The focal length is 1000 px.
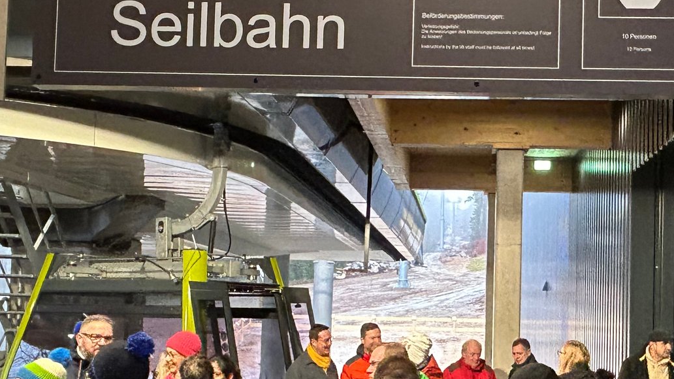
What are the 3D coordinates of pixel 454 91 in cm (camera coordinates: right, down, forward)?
(35, -29, 300)

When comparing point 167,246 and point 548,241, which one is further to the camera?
point 548,241

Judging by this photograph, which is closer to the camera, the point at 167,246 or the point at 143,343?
the point at 143,343

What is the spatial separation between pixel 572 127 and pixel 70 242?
9.10 m

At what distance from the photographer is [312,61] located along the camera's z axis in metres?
3.08

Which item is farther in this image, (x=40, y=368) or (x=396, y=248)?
(x=396, y=248)

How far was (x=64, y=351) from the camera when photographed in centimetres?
645

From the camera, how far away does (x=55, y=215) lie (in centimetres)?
1431

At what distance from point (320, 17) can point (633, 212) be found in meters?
6.84

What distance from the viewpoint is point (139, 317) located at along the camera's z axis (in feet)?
35.3

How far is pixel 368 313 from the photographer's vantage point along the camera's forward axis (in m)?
41.5

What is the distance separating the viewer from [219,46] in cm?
310

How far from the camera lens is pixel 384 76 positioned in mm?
3041

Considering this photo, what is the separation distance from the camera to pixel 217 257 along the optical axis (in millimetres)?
11660

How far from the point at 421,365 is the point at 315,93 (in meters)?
5.25

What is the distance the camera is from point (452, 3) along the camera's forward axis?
3051 mm

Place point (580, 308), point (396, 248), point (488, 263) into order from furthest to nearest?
point (396, 248), point (488, 263), point (580, 308)

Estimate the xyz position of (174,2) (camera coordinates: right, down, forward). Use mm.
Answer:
(-490, -565, 3133)

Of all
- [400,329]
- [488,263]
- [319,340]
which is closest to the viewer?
[319,340]

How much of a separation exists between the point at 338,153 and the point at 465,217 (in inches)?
1378

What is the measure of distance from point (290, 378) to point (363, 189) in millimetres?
7455

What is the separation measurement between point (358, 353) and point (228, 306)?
2.00m

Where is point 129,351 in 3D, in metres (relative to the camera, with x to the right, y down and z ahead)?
(-0.68, 0.53, 3.34)
